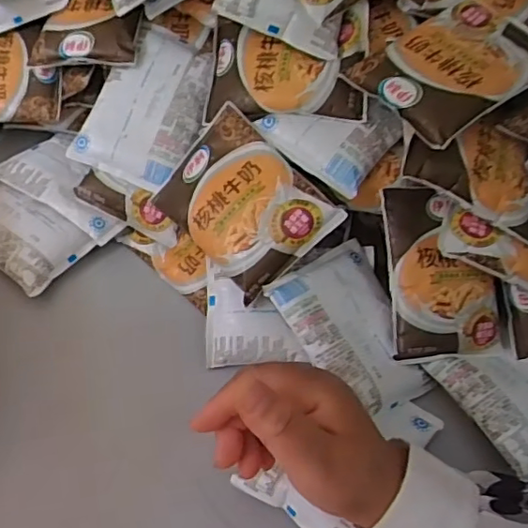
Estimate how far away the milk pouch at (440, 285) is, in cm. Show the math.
Opposite edges: (428, 188), (446, 357)
True size ~ 12.5 cm
Size in the image = sqrt((446 - 428)**2 + (357 - 188)**2) = 170 px
Focal length ~ 580 px
Depth = focal length * true size / size in the image = 580 * 12.5 / 170 = 42.6 cm
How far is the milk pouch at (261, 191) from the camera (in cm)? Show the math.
Opposite edges: (188, 149), (299, 260)
True size ~ 11.9 cm
Size in the image = sqrt((299 - 188)**2 + (260 - 149)**2) = 157 px
Depth = focal length * true size / size in the image = 580 * 11.9 / 157 = 44.0 cm
